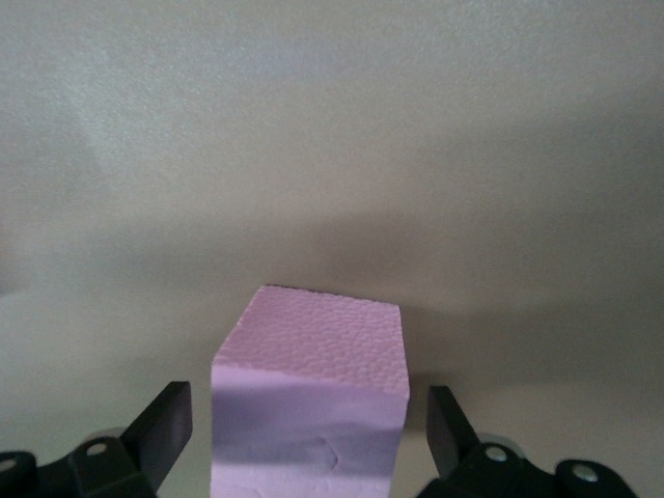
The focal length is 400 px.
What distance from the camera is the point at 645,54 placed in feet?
0.436

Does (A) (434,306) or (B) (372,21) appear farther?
(A) (434,306)

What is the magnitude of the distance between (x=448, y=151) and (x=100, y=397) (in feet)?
0.665

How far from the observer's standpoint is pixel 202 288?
177 mm

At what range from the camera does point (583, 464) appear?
0.098 m

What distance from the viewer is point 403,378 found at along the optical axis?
0.393ft

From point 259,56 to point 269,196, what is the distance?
5.1cm

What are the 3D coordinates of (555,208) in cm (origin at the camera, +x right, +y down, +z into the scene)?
(8.3, -1.7, 15.1)

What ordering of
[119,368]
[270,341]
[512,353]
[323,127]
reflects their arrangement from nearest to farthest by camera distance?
[270,341], [323,127], [512,353], [119,368]

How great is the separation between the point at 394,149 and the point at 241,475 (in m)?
0.124

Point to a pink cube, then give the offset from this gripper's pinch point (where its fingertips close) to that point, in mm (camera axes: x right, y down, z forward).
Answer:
(311, 405), offset (3, -18, -47)

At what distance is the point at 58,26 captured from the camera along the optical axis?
148mm

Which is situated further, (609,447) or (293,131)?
(609,447)

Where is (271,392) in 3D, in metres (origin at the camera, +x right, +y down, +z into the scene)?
(-0.019, 0.041, 0.117)

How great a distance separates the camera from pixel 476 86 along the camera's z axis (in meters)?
0.141

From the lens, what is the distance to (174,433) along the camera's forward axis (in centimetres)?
13.5

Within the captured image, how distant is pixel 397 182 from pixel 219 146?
7.1cm

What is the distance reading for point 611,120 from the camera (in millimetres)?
140
